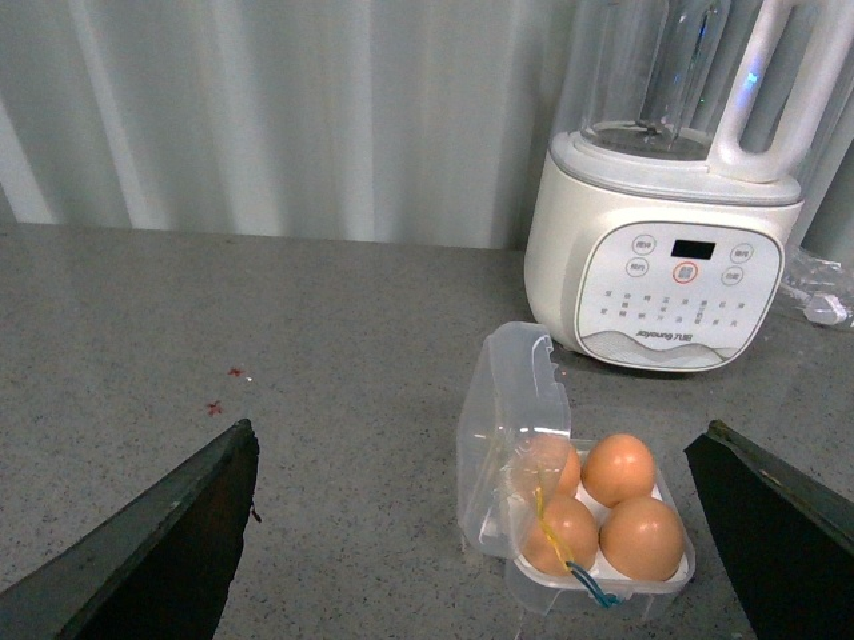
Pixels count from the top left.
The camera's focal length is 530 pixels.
<question>Gripper tips nearest to the box at [517, 403] or the egg at [642, 540]?</question>
<answer>the box</answer>
<question>What's the forward offset of the white blender at [662, 220] from the fingertips along the tool axis?</question>
<answer>0.304 m</answer>
<question>how far left-right is the white blender at [662, 220] relative to the hand</question>
<answer>right by 0.168 m</answer>
